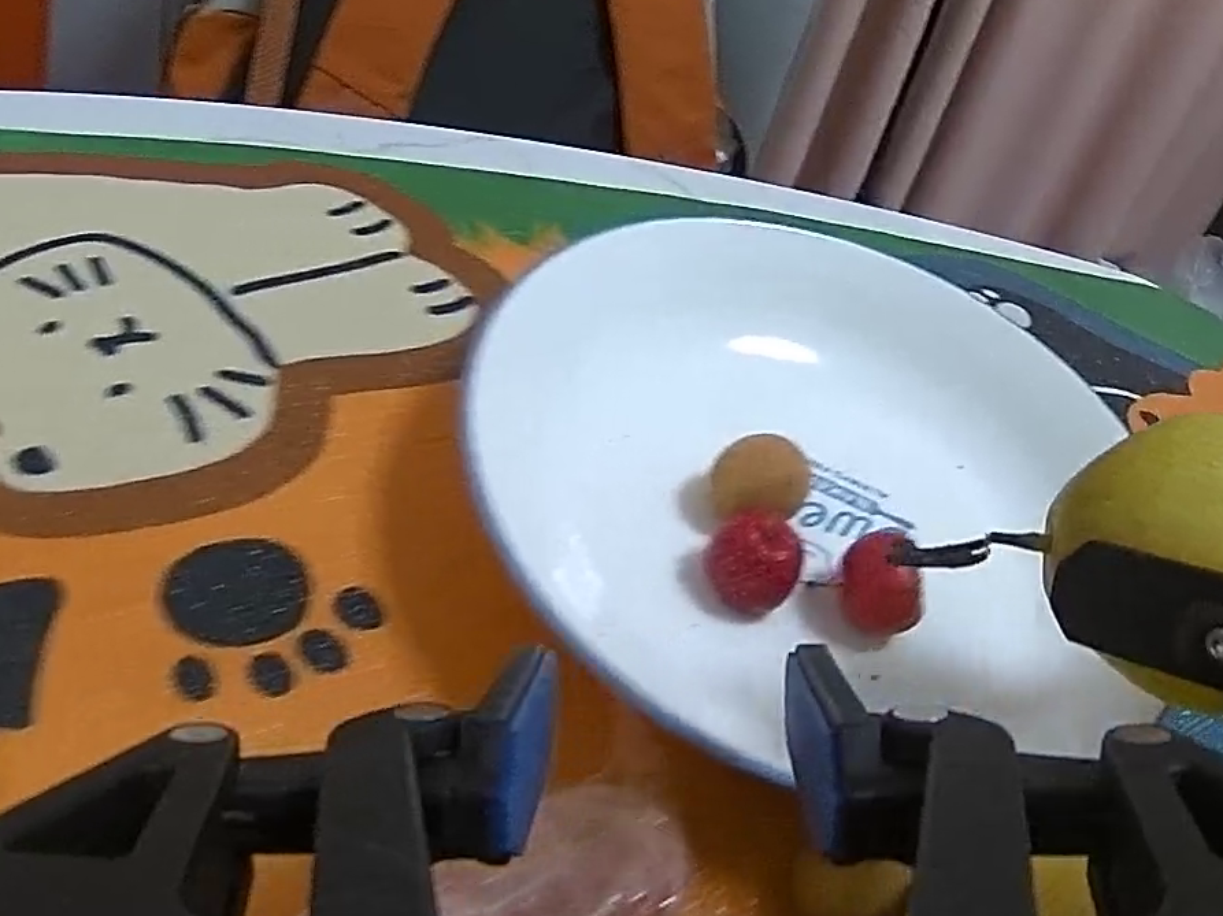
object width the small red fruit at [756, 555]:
2.5 cm
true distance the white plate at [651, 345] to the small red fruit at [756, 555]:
7.9 cm
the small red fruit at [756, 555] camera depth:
24.8 cm
